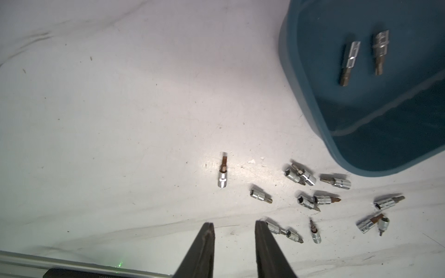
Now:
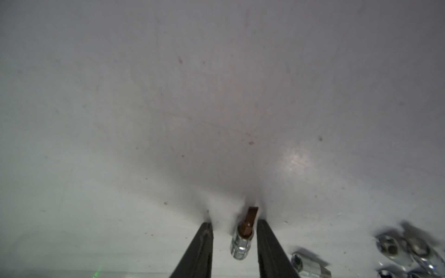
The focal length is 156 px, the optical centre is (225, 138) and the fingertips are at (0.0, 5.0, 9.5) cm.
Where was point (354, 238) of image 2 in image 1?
[275, 173]
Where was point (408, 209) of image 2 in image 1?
[289, 152]
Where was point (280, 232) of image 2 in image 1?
[240, 174]
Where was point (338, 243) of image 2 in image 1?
[269, 178]
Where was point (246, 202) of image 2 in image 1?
[221, 155]
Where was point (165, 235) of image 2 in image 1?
[184, 185]
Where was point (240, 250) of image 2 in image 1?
[221, 181]
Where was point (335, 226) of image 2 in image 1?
[264, 167]
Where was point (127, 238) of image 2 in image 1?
[164, 190]
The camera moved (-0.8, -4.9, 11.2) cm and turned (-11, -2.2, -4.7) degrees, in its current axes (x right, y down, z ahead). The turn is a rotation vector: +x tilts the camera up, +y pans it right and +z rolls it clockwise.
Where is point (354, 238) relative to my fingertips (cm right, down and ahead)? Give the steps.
Same point in image 1: (275, 173)
Lens distortion: small
Corrected for the turn = (275, 173) rotated by (11, 2.2, 4.7) degrees = (278, 147)
Disparity in y = 147 - 238 = -91 px
Pixels from centre = 147 - 138 = 9 px
Depth = (focal length × move down - pixels from centre × move ahead) / disparity = (156 × (-4.9) - 9 × 11.2) / (-91) = (-764.4 - 100.8) / (-91) = -865.2 / (-91) = 9.5 cm
Right of the camera ≈ 7.9 cm
Down from the camera ≈ 5.7 cm
Offset = (right, down, depth) - fingertips = (7.9, 5.7, 9.5) - (0.0, 5.0, 9.5) = (7.9, 0.7, 0.0) cm
Between the fingers? no
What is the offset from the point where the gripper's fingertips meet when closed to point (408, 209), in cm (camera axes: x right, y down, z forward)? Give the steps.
Same point in image 1: (289, 152)
Lens distortion: small
Corrected for the turn = (289, 152) rotated by (11, 2.2, 4.7) degrees = (296, 128)
Disparity in x = 296 - 408 = -112 px
Pixels from centre = 296 - 225 = 71 px
Depth = (focal length × move right - pixels from centre × move ahead) / disparity = (156 × (-0.8) - 71 × 11.2) / (-112) = (-124.8 - 795.2) / (-112) = -920 / (-112) = 8.2 cm
Right of the camera ≈ 9.7 cm
Down from the camera ≈ 3.6 cm
Offset = (right, down, depth) - fingertips = (9.7, 3.6, 8.2) - (0.0, 5.0, 9.5) = (9.7, -1.4, -1.3) cm
Between the fingers? no
